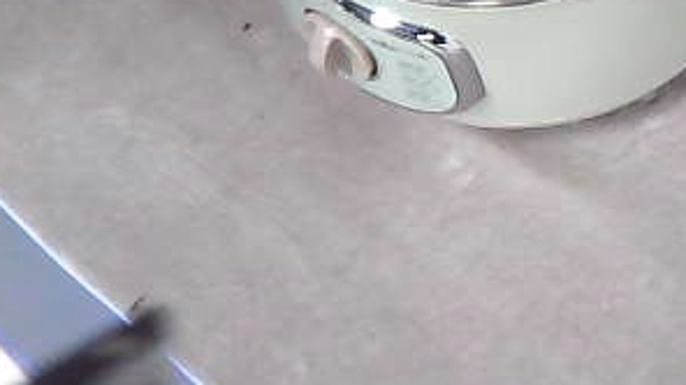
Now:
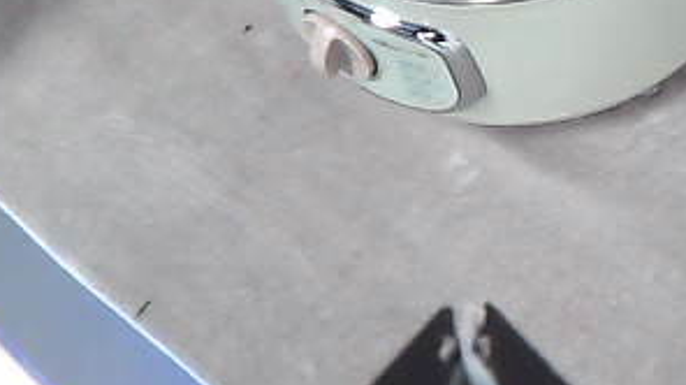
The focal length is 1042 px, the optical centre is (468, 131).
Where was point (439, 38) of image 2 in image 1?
[438, 40]
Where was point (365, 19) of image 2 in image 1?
[365, 20]
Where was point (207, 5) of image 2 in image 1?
[207, 3]
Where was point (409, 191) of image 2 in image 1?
[405, 192]
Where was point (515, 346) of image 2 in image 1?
on the gripper
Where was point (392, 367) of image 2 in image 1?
on the gripper
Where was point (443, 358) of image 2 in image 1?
on the gripper
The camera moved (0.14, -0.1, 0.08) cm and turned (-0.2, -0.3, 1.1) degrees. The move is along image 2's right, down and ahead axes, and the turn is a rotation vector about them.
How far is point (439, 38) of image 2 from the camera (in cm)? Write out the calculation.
In image 1: (438, 40)
Lens distortion: small
With the camera's turn undone = (438, 40) rotated by (0.2, 0.3, -1.1) degrees = (442, 37)
Shift in x = 442 − 439 = 3 px, too small to triangulate
Estimated depth ≈ 41.9 cm
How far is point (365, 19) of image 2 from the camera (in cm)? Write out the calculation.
In image 1: (365, 20)
Lens distortion: small
With the camera's turn undone = (365, 20) rotated by (0.2, 0.3, -1.1) degrees = (368, 18)
Shift in x = 368 − 365 = 3 px, too small to triangulate
Estimated depth ≈ 42.5 cm
